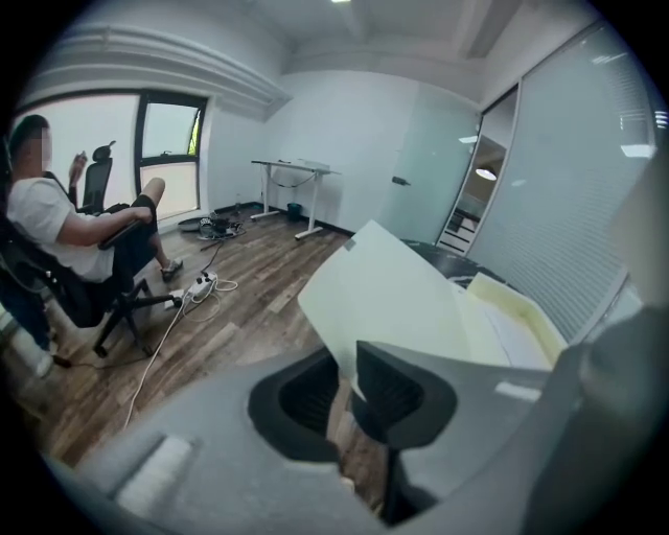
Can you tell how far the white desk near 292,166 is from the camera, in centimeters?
About 154.4 cm from the camera.
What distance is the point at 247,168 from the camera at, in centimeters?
Somewhere near 213.9 cm.
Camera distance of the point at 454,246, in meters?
Roughly 2.072 m from the viewpoint.
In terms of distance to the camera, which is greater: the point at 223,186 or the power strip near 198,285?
The point at 223,186, I'd say.
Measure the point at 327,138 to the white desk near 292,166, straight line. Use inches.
That's roughly 31.4 in.
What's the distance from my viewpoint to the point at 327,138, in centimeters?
Somewhere near 182.7 cm.
